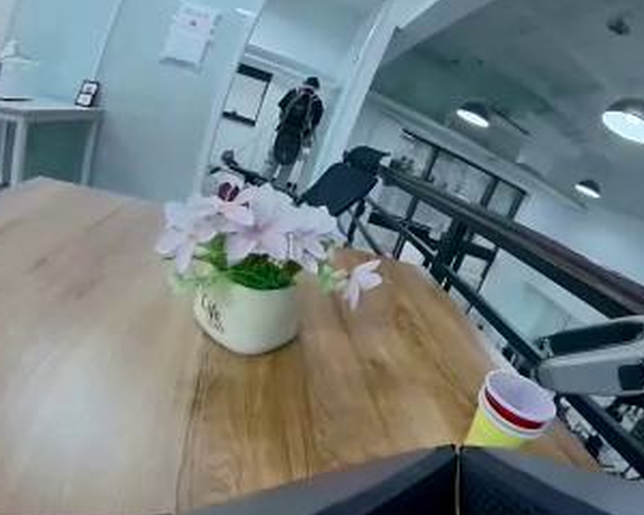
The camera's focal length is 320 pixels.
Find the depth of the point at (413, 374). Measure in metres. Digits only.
0.409
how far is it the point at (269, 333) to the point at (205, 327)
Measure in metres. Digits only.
0.080
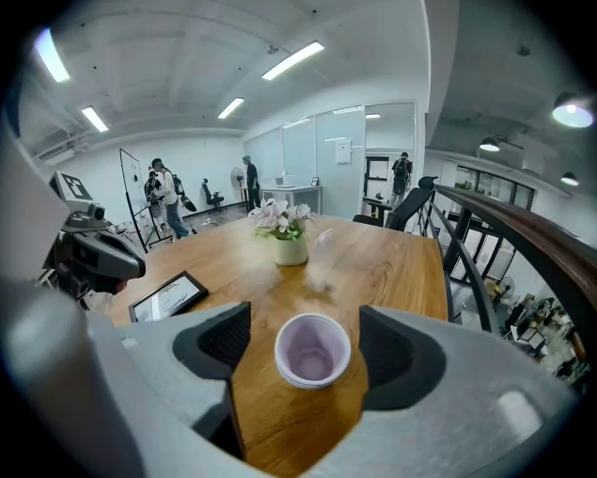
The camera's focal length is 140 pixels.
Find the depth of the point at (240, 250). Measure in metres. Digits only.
0.504
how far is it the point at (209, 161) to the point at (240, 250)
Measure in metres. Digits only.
5.302
